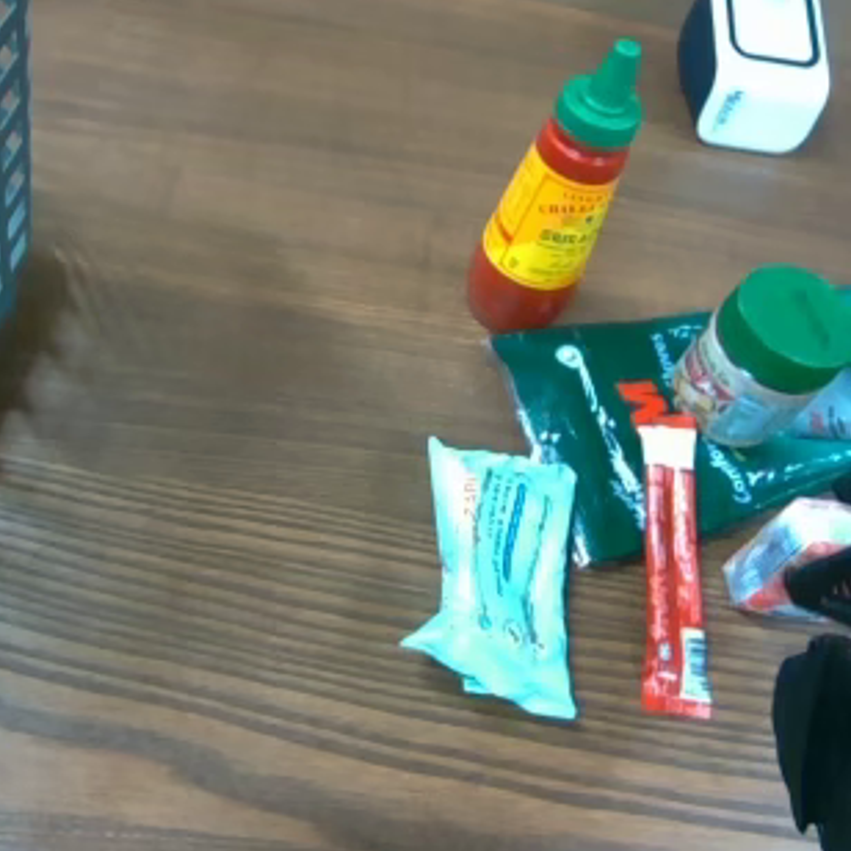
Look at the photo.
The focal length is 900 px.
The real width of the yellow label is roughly 54 mm.
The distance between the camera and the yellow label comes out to 468 mm.
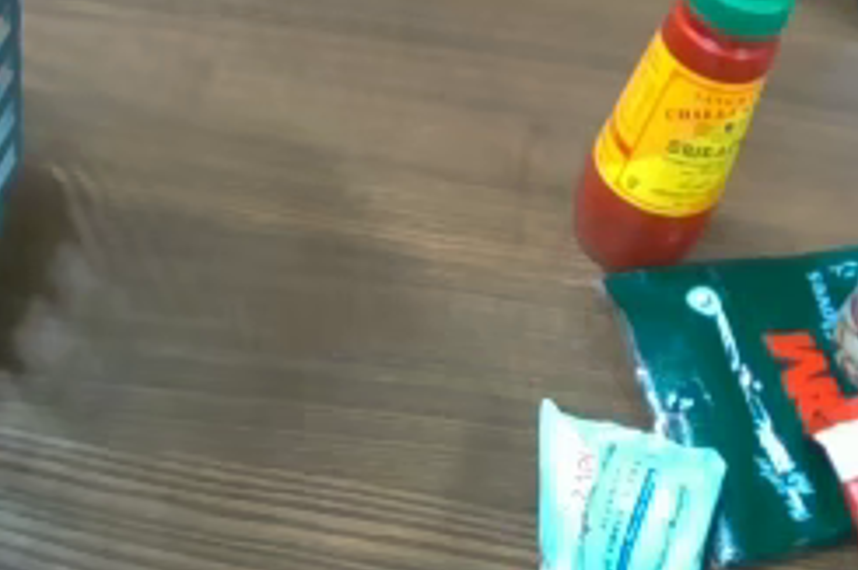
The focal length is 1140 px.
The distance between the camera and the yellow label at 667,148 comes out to 468 mm.
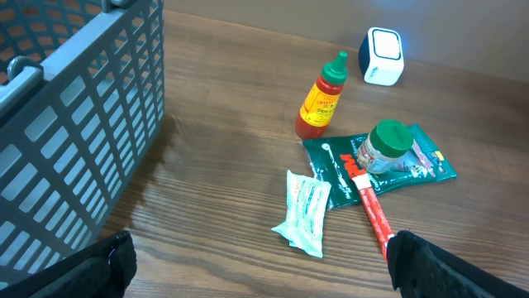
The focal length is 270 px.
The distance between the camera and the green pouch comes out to 520 mm.
